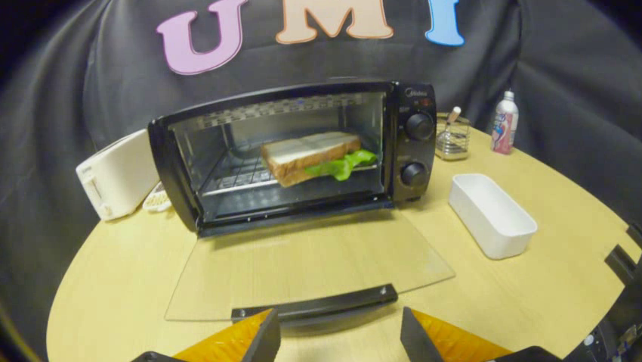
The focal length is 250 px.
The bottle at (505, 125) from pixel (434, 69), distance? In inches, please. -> 14 in
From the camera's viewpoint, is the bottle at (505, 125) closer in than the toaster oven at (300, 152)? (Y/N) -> N
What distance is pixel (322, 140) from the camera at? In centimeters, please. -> 31 cm
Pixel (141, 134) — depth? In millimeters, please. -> 455 mm
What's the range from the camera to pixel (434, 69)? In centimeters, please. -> 70 cm
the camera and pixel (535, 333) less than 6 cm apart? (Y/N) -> N
